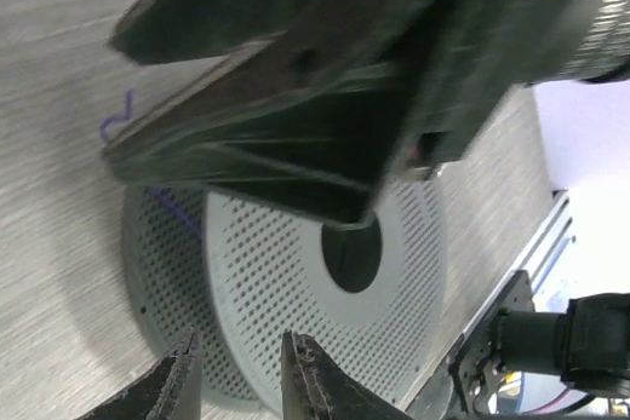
range to the grey spool at column 279, row 294 from gripper tips - 8.5 cm
